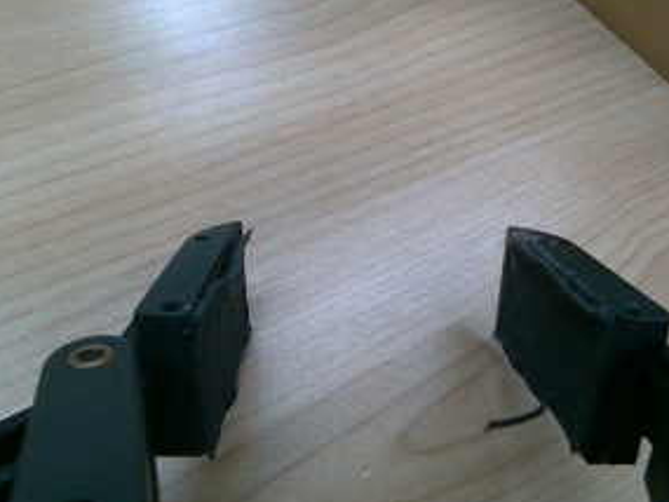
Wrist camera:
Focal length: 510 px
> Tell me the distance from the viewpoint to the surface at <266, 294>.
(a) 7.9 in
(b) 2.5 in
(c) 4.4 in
c
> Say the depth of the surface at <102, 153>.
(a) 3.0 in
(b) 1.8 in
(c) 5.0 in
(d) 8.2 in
c
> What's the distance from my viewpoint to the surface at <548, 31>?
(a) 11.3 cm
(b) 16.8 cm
b
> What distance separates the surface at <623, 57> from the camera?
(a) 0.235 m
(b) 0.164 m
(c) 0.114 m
b
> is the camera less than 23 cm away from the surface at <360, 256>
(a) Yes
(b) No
a
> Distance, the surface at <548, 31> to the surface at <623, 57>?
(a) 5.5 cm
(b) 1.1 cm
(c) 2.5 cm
c
